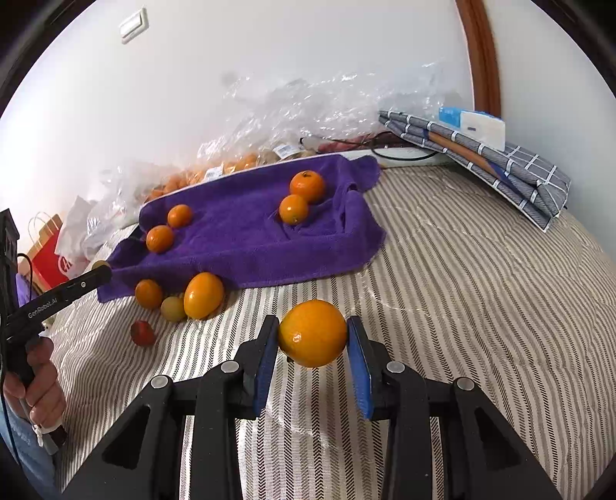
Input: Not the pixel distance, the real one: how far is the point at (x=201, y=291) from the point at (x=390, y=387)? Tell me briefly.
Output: The point at (x=201, y=291) and the point at (x=390, y=387) are 0.160m apart.
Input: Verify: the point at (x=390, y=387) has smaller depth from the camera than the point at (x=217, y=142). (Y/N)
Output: Y
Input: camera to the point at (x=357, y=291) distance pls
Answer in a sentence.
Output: The distance from the camera to the point at (x=357, y=291) is 0.178m.
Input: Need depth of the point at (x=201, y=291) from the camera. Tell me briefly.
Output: The depth at the point at (x=201, y=291) is 0.177m.
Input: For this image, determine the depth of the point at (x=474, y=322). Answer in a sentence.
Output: From where the picture was taken, the point at (x=474, y=322) is about 0.133m away.
